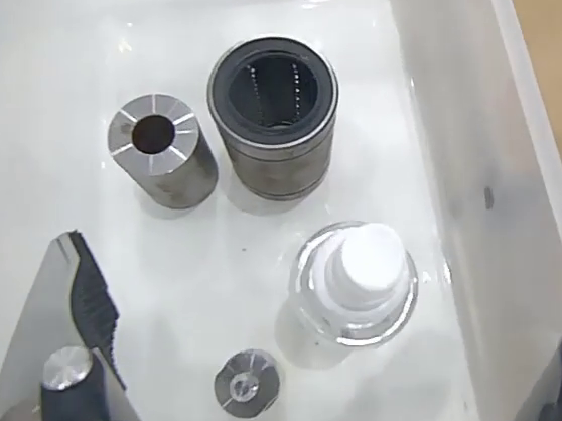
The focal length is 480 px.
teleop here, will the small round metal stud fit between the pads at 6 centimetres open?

yes

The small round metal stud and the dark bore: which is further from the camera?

the dark bore

